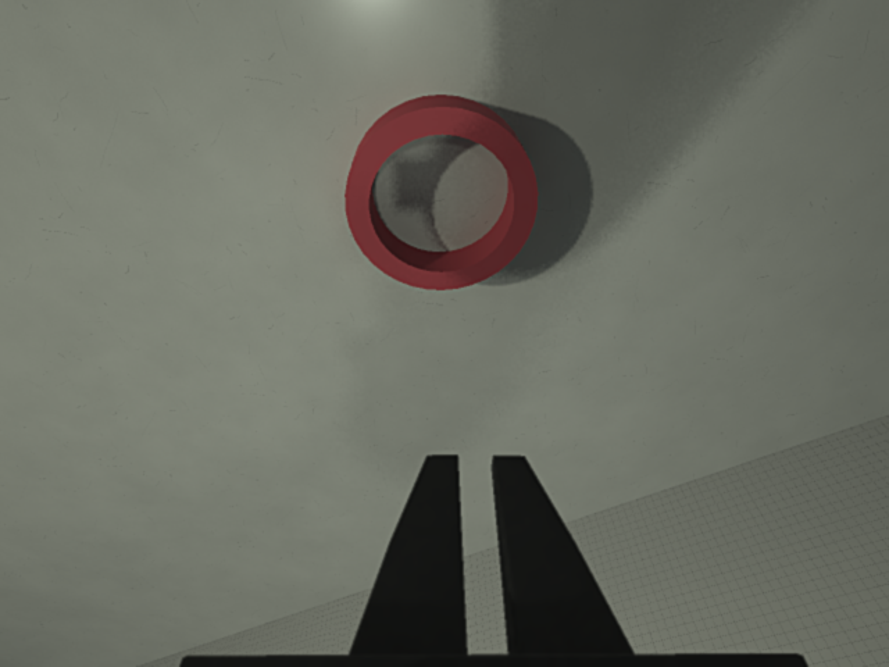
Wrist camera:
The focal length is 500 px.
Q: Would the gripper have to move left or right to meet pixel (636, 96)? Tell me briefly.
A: Relative to my fingers, pixel (636, 96) is on my right.
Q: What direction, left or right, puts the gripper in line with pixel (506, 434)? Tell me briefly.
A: To grasp pixel (506, 434), the jaws have to slide right.
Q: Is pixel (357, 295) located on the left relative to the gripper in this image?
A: Yes
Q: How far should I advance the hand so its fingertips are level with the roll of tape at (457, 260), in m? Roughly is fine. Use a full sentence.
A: Only counting the approach direction, the roll of tape at (457, 260) is forward of the fingertip plane by 0.18 metres.
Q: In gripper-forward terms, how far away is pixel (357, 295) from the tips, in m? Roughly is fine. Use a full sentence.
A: Measured along the approach axis, the fingertips are short of pixel (357, 295) by 0.20 metres.
